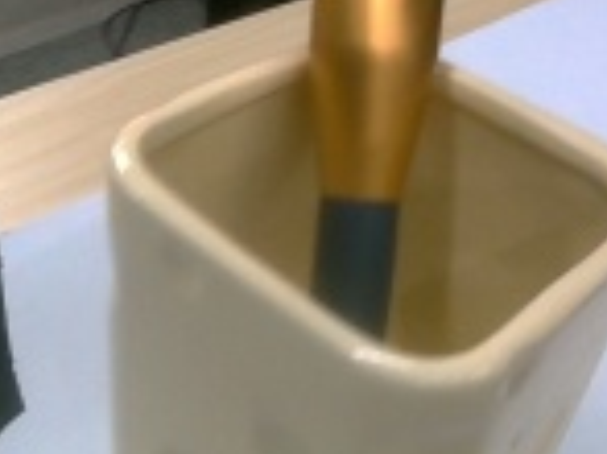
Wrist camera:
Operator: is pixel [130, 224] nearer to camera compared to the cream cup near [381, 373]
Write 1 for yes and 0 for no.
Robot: 0
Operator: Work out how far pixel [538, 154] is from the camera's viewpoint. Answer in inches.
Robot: 7 inches
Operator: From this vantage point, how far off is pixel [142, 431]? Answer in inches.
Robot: 7 inches
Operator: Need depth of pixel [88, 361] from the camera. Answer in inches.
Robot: 10 inches
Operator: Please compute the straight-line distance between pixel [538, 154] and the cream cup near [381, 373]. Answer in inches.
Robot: 3 inches
